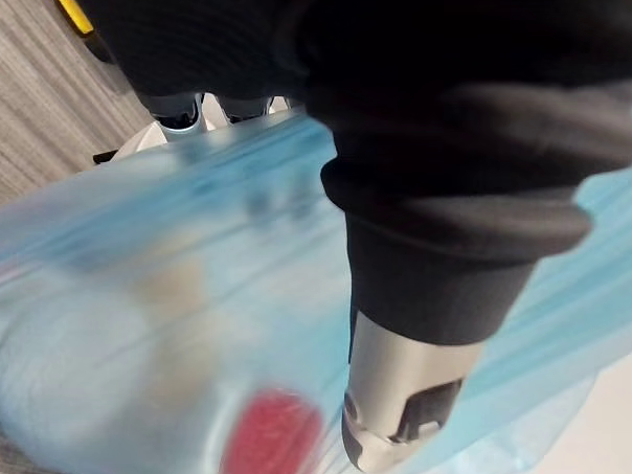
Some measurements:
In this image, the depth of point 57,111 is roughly 0.88 m.
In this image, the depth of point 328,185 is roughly 0.07 m.
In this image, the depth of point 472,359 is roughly 0.07 m.
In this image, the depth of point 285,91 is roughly 0.07 m.
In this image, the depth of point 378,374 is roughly 0.08 m.
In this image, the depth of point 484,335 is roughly 0.07 m.
